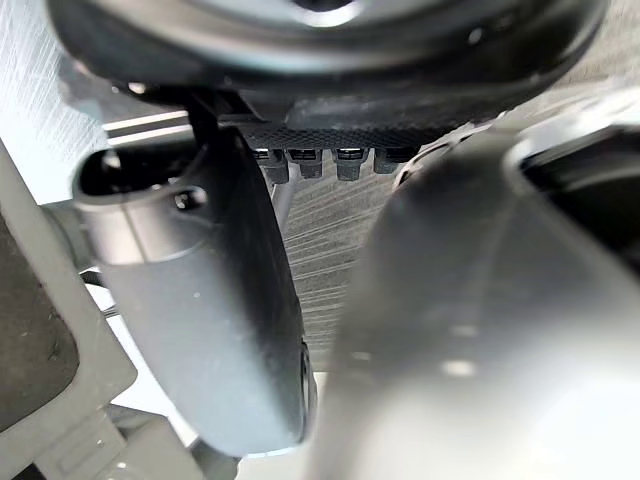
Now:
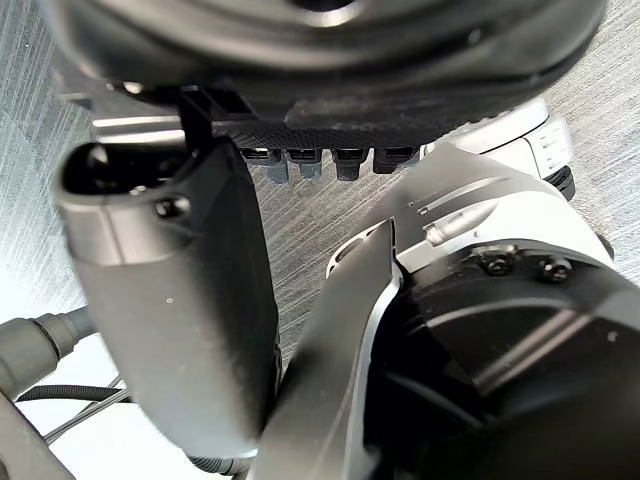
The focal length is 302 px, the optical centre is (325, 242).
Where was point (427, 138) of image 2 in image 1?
on the gripper
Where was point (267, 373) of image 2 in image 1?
on the gripper
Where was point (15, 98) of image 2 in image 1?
out of view
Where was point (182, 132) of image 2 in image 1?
moved
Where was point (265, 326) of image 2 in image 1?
on the gripper
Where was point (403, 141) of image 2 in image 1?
on the gripper
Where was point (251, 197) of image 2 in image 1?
on the gripper
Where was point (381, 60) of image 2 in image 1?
on the gripper
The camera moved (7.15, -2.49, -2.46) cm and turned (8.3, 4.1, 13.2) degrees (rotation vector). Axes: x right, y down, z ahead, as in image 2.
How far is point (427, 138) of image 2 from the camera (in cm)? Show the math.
In image 1: it moves with the camera, so can't triangulate
Estimated depth ≈ 7.5 cm
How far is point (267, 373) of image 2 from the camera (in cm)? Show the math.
In image 1: it moves with the camera, so can't triangulate
Estimated depth ≈ 7.1 cm
